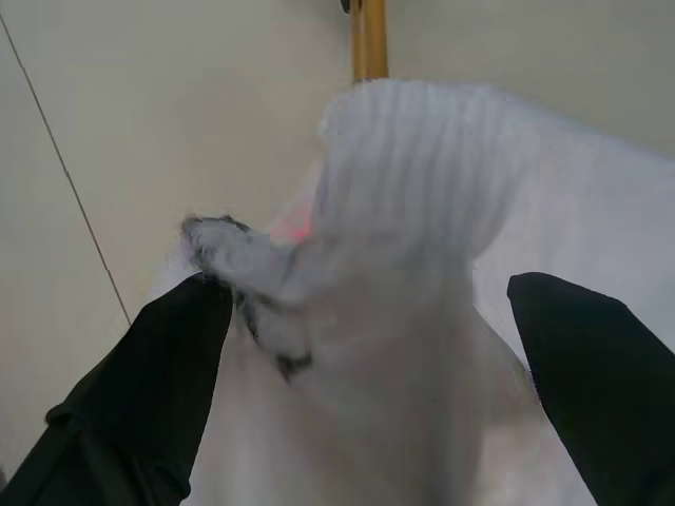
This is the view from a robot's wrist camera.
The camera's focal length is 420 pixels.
What distance is pixel (575, 458) from the camera at? 7.7 cm
Range to pixel (624, 316)? 7.4 cm
Distance of pixel (107, 242) from the lens? 30.5 cm
Tell me if pixel (532, 363) is nearer to the camera than 4 cm. No
Roughly how far is pixel (624, 316) from pixel (532, 363) in the actual scene? 2.4 cm
the depth at pixel (165, 327)? 7.0 cm
I'd like the distance from the camera to pixel (173, 473). 6.8 cm
